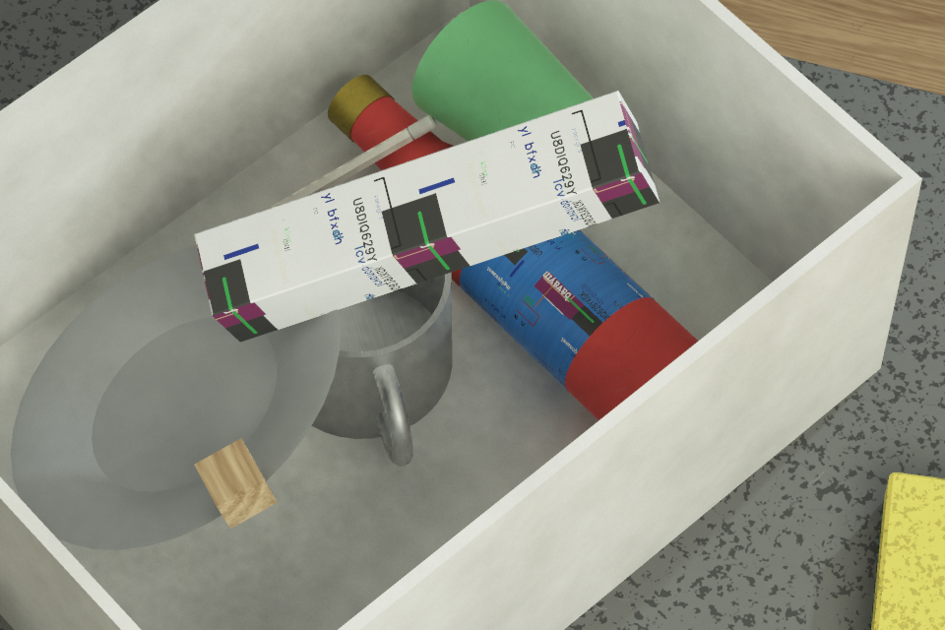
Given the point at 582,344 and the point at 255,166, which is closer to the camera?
the point at 582,344

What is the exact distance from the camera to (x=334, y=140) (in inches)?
64.18

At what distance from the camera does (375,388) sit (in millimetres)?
1502

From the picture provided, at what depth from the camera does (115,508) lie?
1.45 meters

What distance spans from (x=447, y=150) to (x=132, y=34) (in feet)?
0.52

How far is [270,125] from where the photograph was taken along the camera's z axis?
1610 mm

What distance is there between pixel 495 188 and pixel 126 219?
23.9cm

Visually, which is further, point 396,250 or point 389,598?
point 396,250

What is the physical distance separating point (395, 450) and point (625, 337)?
121 mm

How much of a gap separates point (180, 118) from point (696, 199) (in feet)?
0.85

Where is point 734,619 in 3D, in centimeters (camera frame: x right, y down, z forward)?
(12.2, 14.2, 149.8)

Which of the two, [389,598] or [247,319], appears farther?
[247,319]

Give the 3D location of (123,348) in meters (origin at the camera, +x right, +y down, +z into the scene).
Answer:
(-0.164, 0.016, 1.516)

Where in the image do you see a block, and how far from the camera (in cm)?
[235,483], 138.7 cm

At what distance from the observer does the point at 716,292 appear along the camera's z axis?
5.198 feet

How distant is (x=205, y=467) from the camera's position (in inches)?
54.88

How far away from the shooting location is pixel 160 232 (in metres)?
1.60

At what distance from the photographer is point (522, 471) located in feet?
5.03
